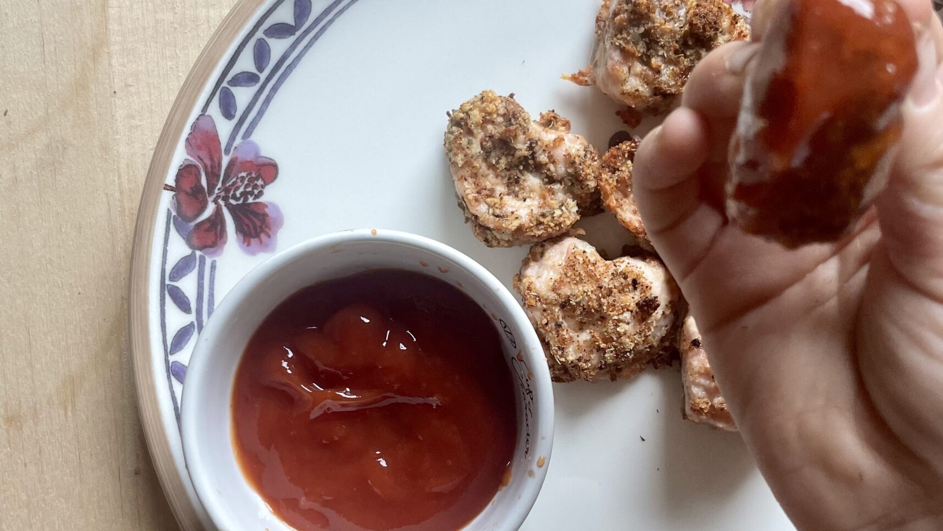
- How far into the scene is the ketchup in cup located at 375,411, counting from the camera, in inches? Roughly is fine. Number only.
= 13
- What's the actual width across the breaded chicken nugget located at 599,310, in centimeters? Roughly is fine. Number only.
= 4
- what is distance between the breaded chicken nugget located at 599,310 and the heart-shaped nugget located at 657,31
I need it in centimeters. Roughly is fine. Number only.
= 7
